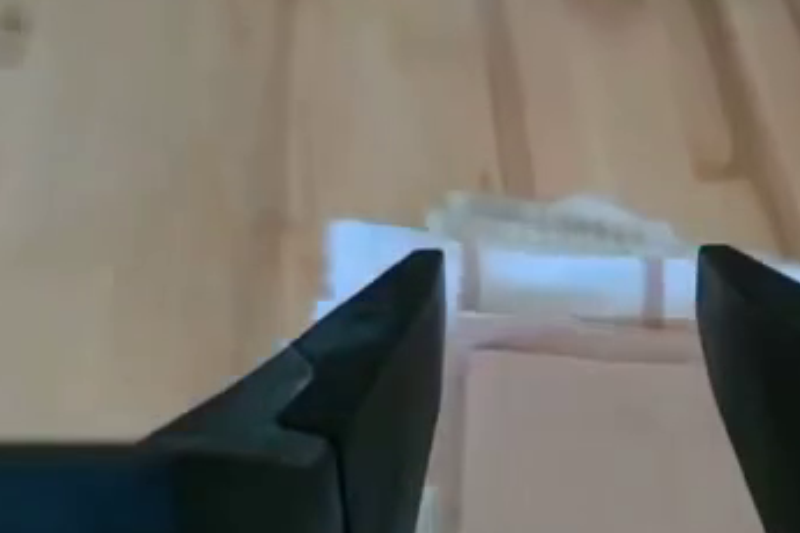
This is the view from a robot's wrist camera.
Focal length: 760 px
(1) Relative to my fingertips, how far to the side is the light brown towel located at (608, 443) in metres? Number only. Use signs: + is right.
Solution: 0.022
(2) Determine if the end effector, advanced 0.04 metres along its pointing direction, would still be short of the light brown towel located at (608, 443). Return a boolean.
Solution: true
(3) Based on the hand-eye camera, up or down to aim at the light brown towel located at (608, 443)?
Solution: down
